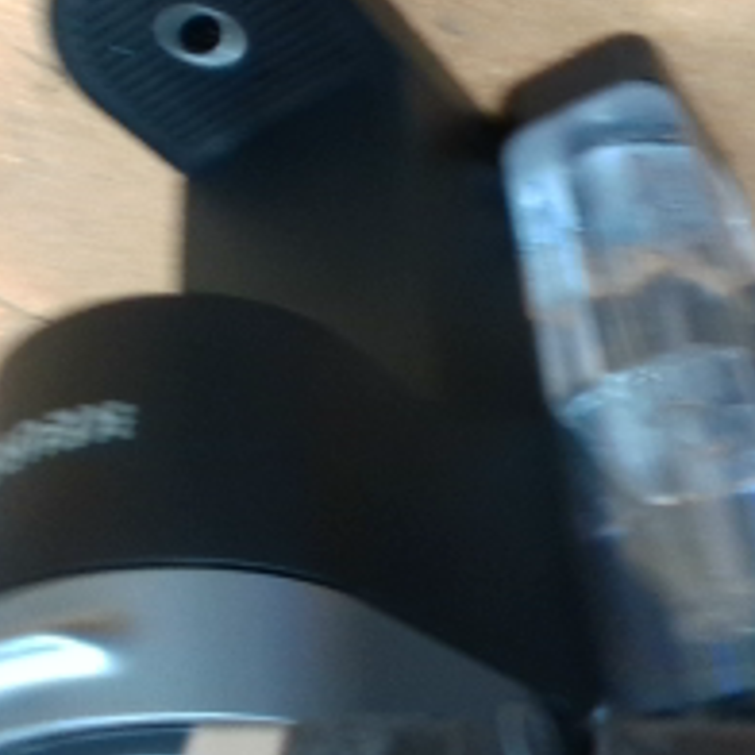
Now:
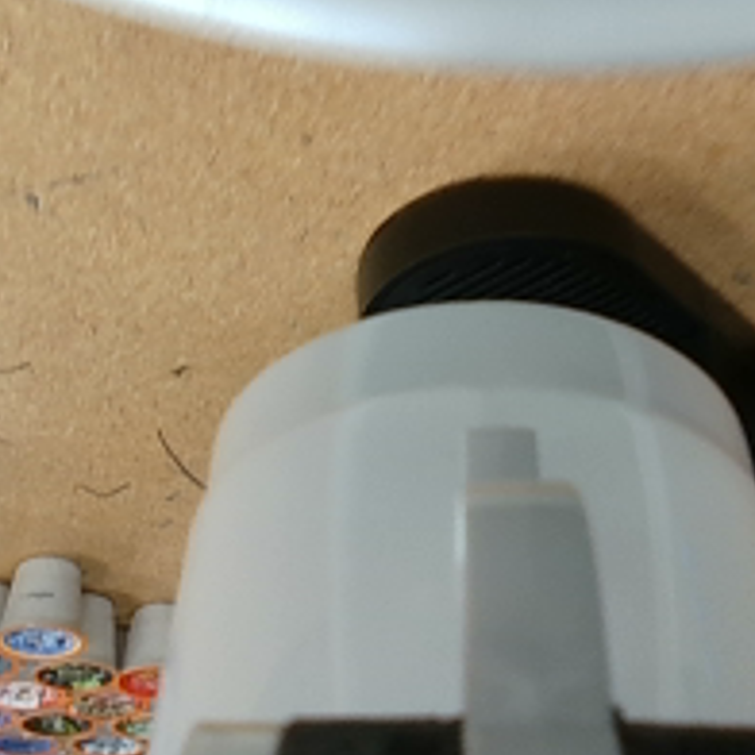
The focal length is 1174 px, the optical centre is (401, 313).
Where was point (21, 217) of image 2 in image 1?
out of view
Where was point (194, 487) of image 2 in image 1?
out of view
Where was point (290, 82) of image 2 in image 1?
out of view
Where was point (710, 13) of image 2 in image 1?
out of view
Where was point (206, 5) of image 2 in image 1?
out of view
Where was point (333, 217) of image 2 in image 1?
out of view
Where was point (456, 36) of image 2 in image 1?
out of view
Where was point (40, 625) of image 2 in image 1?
out of view
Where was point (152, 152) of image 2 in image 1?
out of view
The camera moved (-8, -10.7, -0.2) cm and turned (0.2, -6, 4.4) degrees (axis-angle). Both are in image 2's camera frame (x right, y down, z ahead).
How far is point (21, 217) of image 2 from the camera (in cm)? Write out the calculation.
Match in image 1: out of view, so can't triangulate
Depth ~ 43.8 cm
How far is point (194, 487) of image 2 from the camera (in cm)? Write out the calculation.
Match in image 1: out of view, so can't triangulate
Depth ~ 60.8 cm
